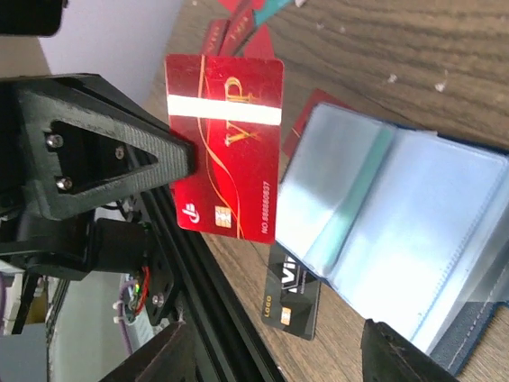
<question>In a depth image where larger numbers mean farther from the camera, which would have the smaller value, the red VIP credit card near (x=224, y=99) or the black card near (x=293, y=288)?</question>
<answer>the red VIP credit card</answer>
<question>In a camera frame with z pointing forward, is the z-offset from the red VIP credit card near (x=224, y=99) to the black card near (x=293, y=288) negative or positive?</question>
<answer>positive</answer>
